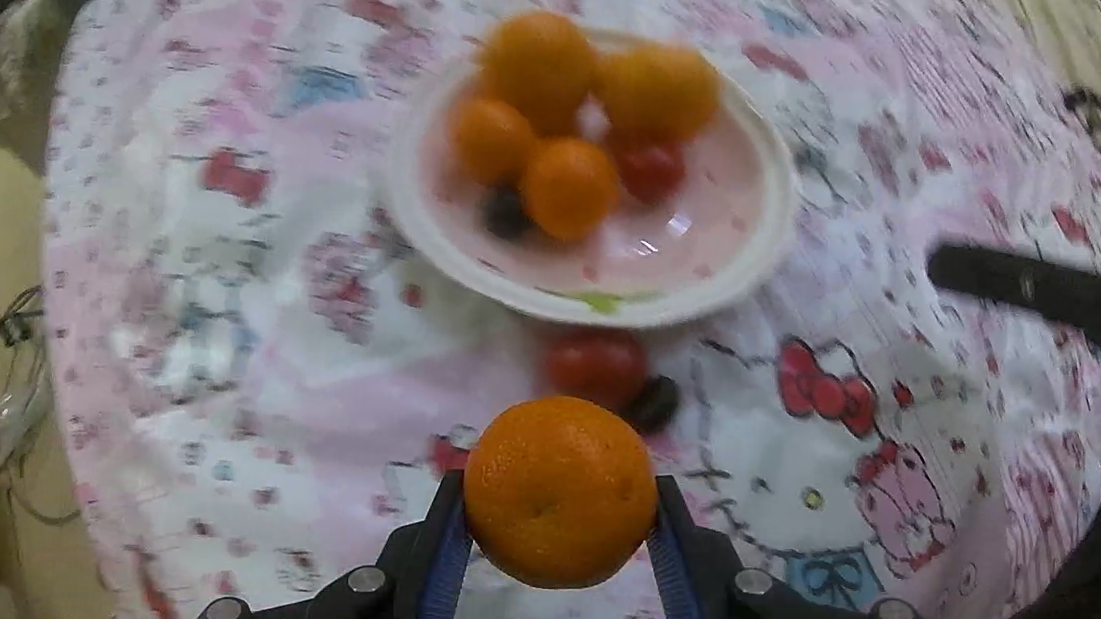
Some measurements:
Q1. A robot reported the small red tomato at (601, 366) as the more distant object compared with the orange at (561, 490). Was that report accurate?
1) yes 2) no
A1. 1

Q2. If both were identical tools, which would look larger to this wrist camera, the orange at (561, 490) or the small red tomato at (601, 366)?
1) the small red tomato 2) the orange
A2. 2

